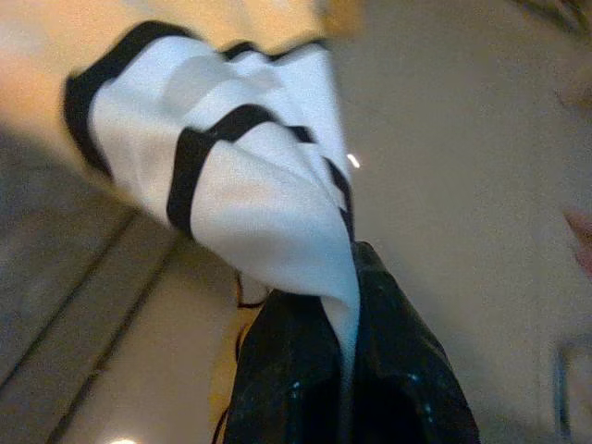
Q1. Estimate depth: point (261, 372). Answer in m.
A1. 0.062 meters

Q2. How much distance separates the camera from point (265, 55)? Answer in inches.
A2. 5.1 inches

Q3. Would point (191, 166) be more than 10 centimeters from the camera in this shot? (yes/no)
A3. no

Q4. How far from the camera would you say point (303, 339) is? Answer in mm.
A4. 61 millimeters

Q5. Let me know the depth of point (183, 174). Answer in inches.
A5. 2.8 inches

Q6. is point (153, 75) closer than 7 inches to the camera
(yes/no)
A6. yes

